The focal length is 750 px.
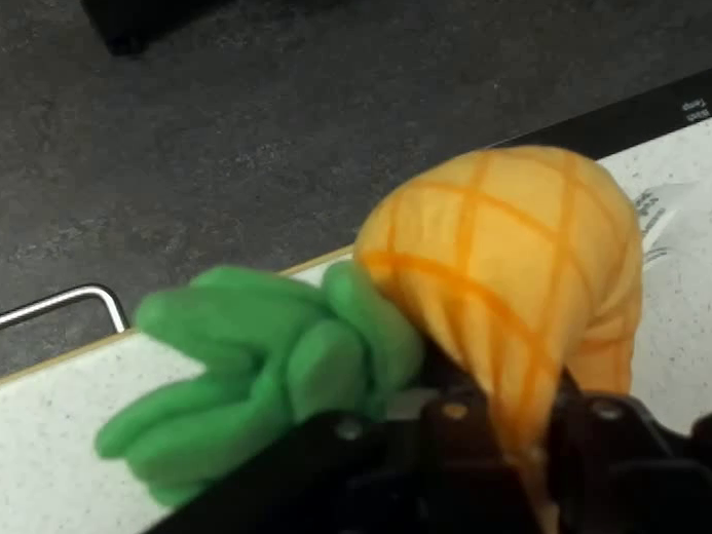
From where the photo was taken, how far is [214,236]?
115.5cm

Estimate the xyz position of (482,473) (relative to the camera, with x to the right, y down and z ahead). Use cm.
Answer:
(1.7, 2.8, 10.2)

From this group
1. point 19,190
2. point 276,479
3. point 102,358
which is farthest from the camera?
point 19,190

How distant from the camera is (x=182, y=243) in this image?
1144 millimetres

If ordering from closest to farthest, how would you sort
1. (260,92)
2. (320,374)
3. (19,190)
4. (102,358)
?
(320,374) → (102,358) → (19,190) → (260,92)

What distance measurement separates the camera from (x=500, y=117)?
1.264 metres

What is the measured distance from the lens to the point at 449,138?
124.3 cm

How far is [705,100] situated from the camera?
40.1cm

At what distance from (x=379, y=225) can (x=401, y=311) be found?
0.020 m

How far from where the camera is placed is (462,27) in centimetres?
125.9

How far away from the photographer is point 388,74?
1.228 metres

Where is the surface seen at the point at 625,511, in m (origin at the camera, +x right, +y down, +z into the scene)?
(0.036, 0.033, 0.100)

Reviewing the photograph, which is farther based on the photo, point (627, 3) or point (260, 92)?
point (627, 3)

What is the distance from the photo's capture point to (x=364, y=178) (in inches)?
47.57

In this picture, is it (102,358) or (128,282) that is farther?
(128,282)

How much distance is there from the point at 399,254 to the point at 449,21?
118.4cm

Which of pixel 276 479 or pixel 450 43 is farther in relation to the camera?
pixel 450 43

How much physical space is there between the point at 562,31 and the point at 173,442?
1304 mm

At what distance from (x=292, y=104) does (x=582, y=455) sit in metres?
1.120

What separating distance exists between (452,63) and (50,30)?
0.628 metres

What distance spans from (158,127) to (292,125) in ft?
0.672

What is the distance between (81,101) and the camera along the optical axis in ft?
3.705

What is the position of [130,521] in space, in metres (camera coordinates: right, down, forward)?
(-0.083, 0.094, 0.276)
